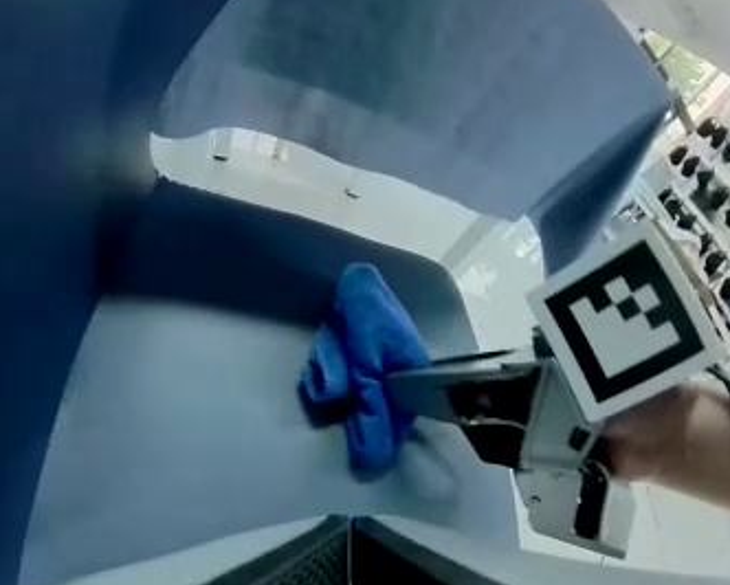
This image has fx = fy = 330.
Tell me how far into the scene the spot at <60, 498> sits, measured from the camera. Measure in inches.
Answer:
5 in
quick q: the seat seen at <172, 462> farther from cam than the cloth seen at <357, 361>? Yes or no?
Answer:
no
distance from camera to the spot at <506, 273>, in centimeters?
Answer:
153 cm
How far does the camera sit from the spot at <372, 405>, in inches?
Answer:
9 in
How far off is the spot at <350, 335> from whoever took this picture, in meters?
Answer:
0.25 m
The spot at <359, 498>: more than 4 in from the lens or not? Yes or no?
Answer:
yes
